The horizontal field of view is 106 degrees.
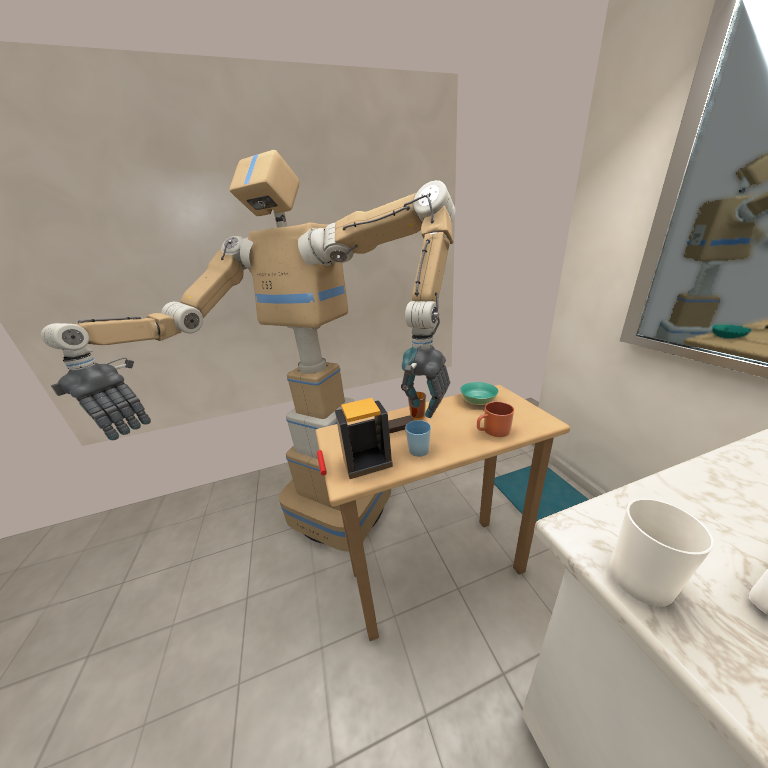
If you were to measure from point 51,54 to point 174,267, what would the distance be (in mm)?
1217

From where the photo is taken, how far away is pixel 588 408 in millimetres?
1596

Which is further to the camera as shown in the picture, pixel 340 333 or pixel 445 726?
pixel 340 333

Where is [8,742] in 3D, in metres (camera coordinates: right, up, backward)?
(-1.251, -1.194, -0.962)

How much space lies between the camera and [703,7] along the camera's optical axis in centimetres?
92.0

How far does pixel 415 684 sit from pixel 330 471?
853 mm

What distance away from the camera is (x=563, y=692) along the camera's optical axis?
0.681 m

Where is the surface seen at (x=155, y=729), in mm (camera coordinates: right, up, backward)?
(-761, -1150, -961)

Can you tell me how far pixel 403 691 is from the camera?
994 mm

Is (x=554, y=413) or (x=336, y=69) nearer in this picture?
(x=554, y=413)

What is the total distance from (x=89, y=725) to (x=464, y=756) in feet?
4.097

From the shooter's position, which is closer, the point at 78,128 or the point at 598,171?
the point at 598,171

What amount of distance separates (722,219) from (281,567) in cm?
220.4

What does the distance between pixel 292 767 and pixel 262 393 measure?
2.471 metres

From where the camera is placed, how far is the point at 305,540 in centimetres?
154.6

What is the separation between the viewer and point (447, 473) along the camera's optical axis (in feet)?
6.245

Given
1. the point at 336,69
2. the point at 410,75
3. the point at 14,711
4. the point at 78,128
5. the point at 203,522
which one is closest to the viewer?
the point at 14,711

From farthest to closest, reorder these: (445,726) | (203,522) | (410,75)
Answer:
(410,75) → (203,522) → (445,726)

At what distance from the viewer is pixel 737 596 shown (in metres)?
0.433

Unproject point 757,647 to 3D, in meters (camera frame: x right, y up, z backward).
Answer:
(0.492, -0.347, -0.381)

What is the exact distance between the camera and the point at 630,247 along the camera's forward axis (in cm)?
124.7

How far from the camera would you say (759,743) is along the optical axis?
0.312 m

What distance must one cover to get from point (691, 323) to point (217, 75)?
3054 millimetres
